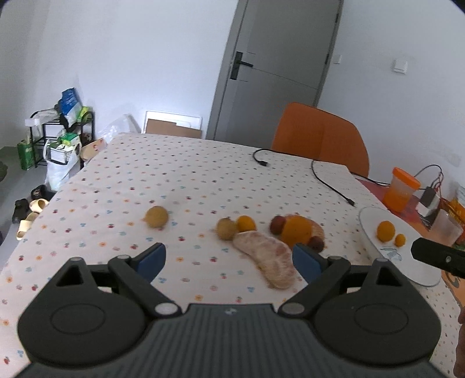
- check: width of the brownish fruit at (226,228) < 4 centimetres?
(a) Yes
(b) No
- a
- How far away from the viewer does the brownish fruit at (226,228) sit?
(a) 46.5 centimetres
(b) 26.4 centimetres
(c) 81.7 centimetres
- b
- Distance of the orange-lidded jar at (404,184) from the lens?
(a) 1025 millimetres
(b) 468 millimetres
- b
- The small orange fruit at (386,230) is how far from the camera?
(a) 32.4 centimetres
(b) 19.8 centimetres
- a
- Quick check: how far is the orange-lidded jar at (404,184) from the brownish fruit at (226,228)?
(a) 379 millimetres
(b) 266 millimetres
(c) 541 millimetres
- c
